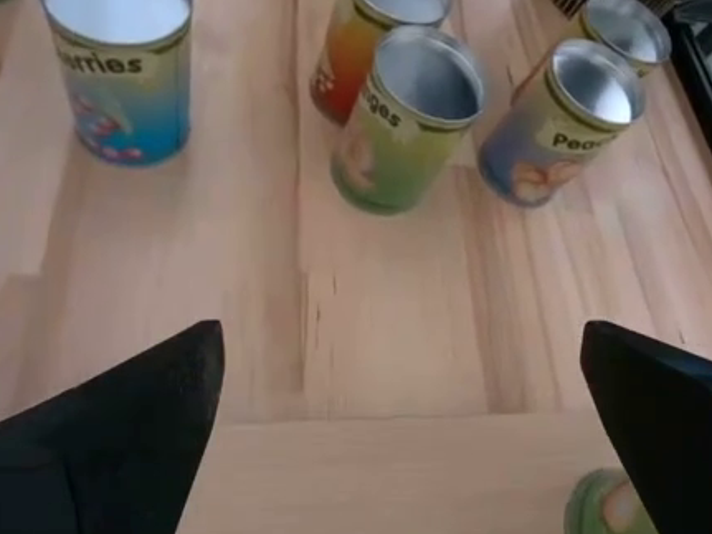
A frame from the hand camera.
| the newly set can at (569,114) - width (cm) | 5.8 |
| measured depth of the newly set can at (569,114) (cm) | 32.1 |
